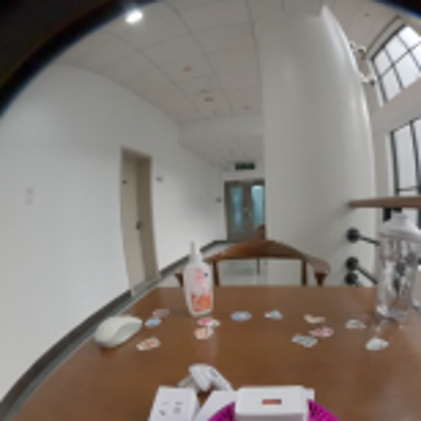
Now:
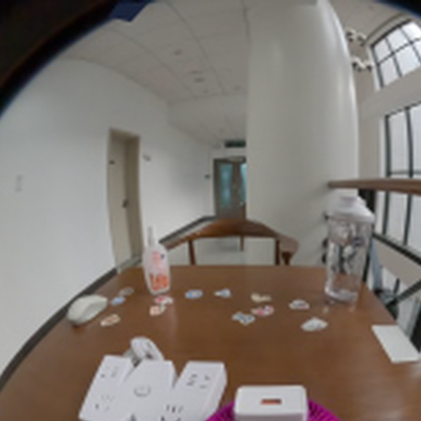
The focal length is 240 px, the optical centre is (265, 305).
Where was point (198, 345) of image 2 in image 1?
[264, 371]
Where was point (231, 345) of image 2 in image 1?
[300, 370]
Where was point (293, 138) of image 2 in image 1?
[313, 157]
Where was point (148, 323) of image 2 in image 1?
[197, 348]
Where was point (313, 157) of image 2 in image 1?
[332, 176]
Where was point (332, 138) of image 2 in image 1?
[350, 156]
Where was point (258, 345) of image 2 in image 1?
[329, 368]
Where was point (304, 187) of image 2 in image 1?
[326, 207]
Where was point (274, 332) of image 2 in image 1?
[341, 353]
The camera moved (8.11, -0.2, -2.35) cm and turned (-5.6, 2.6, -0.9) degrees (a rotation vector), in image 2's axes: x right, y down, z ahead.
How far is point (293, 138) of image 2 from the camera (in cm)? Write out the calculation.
In image 1: (313, 157)
Lens distortion: too large to triangulate
Depth by eye ≈ 120.6 cm
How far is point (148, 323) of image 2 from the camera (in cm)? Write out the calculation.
In image 1: (197, 348)
Lens distortion: too large to triangulate
Depth by eye ≈ 38.8 cm
